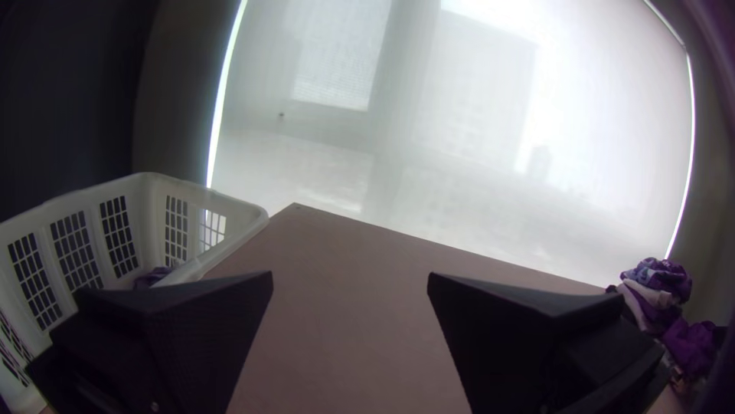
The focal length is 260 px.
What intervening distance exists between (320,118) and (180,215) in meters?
0.431

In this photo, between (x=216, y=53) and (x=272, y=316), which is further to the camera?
(x=216, y=53)

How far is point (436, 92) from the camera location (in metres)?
0.587

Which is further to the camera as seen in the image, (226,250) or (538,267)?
(538,267)

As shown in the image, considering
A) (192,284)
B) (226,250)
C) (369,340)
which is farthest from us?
(226,250)

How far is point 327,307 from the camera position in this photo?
0.968 feet

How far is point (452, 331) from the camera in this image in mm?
84

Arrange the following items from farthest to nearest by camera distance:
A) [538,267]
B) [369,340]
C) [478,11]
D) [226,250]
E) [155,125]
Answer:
1. [155,125]
2. [538,267]
3. [478,11]
4. [226,250]
5. [369,340]

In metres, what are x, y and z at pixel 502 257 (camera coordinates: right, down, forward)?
(0.435, 0.130, 0.651)

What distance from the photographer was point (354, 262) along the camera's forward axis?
0.407 metres

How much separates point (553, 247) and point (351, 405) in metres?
0.743

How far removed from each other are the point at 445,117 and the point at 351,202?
1.093 feet

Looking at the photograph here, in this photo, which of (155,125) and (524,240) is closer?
(524,240)

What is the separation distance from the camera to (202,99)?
2.432ft

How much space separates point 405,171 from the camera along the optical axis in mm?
657

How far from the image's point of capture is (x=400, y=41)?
22.33 inches

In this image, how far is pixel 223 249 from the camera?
33.4 cm

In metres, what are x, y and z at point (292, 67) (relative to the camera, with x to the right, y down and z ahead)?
(-0.157, -0.400, 0.641)

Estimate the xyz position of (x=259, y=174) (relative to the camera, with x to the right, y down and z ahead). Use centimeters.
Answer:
(-26.6, -11.1, 74.8)

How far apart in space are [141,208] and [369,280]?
581 millimetres

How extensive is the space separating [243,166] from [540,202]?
2.863 ft

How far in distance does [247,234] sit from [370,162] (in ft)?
1.259

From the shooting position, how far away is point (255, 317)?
0.087m
